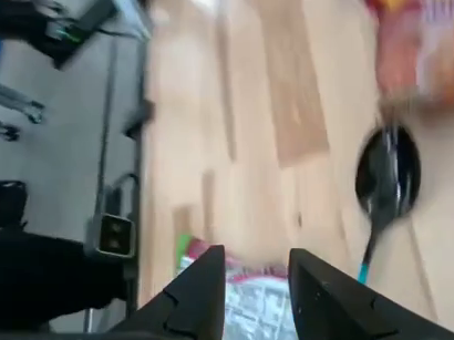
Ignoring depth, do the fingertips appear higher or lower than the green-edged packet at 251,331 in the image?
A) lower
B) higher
B
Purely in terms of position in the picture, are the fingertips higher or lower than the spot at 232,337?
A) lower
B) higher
B
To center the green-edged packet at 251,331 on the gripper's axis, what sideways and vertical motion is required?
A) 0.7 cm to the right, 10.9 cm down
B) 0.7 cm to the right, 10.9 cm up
A
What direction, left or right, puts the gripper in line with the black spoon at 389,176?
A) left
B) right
B
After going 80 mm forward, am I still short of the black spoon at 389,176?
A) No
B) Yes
B
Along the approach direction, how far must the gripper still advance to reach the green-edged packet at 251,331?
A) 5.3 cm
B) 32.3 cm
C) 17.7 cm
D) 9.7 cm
D
